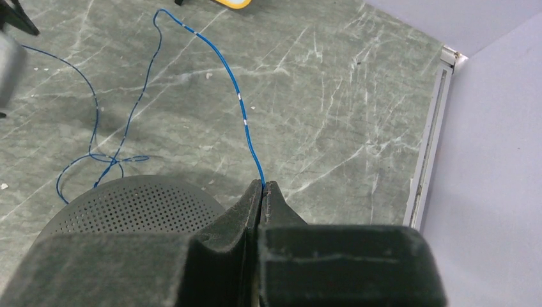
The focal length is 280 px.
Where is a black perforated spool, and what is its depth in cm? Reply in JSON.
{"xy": [138, 204], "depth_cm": 27.0}
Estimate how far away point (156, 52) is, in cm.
37.9
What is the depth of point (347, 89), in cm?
43.2
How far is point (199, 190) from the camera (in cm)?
28.6
